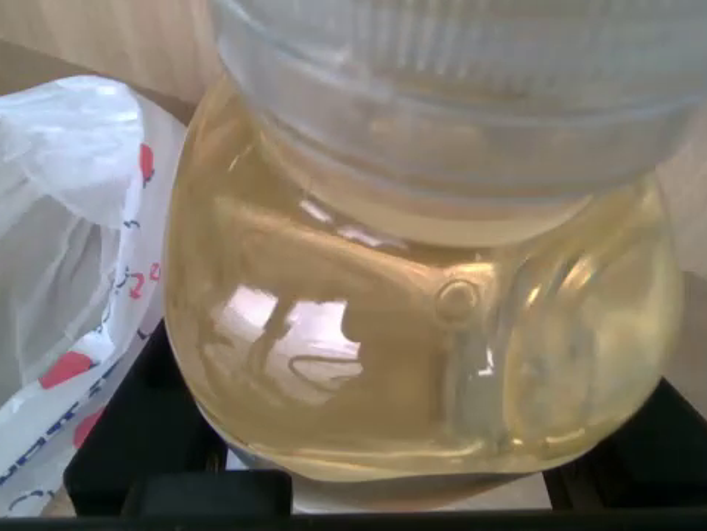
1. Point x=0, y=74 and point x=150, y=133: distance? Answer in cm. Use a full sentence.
The direct distance between point x=0, y=74 and point x=150, y=133 works out to 41.5cm.
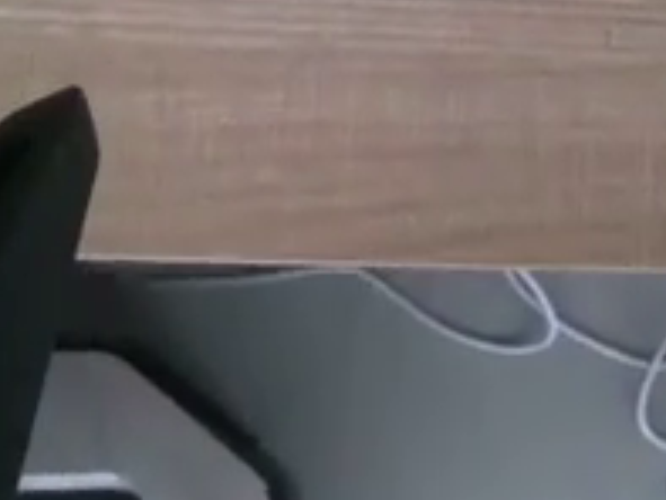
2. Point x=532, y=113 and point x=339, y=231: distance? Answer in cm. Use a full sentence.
The direct distance between point x=532, y=113 and point x=339, y=231 works out to 6.2cm.
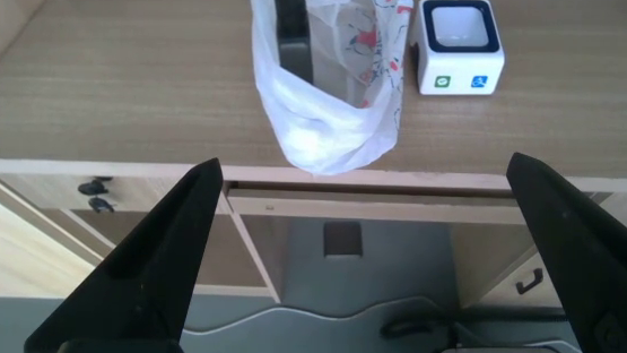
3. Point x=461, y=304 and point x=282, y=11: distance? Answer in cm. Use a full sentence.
The direct distance between point x=461, y=304 and point x=282, y=11 works out to 91.4cm.
